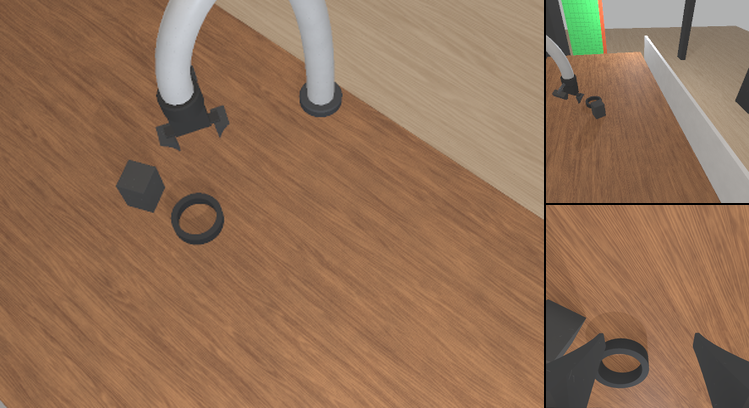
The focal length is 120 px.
I'd like the distance from the camera to the surface at (x=640, y=266).
16.6 centimeters

Camera-to-surface at (x=672, y=324) range?
20.9 centimeters

What distance is there between the surface at (x=648, y=380) and the surface at (x=640, y=266)?
23.7 centimeters

Can you tell how far the surface at (x=671, y=270) is from the camera?
17.0 centimeters

